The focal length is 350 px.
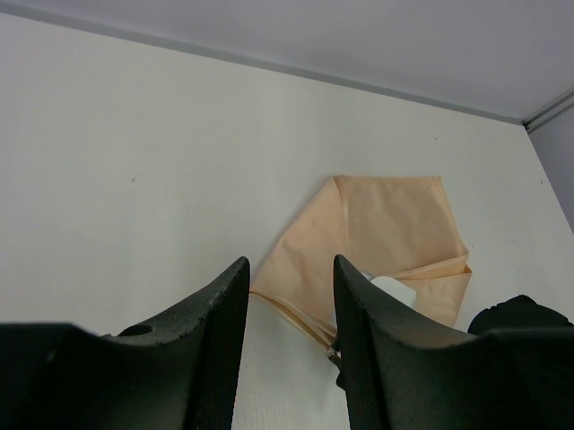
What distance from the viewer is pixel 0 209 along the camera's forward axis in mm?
319

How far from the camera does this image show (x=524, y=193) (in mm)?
659

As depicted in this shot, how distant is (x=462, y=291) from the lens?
0.496 m

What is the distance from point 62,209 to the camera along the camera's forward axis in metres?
0.339

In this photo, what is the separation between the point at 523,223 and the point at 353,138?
35.4 cm

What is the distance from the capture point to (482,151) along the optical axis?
66.0cm

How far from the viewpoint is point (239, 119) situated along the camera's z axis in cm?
46.4

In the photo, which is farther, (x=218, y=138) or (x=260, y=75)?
(x=260, y=75)

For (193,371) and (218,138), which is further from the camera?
(218,138)

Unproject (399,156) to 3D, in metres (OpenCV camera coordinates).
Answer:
(0.172, -0.096, 0.560)

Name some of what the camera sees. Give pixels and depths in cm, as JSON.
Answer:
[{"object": "napkin", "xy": [386, 224], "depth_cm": 49.0}]

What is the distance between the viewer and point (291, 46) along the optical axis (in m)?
0.530

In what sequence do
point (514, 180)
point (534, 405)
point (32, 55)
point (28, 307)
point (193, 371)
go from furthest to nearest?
1. point (514, 180)
2. point (32, 55)
3. point (28, 307)
4. point (193, 371)
5. point (534, 405)

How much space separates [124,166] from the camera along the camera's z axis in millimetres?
379

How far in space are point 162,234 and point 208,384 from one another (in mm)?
316

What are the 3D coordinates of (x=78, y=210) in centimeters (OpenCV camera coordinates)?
(-21.1, -0.6, 34.4)

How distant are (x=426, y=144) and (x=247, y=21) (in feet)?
1.139

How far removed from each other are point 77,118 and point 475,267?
56.4cm
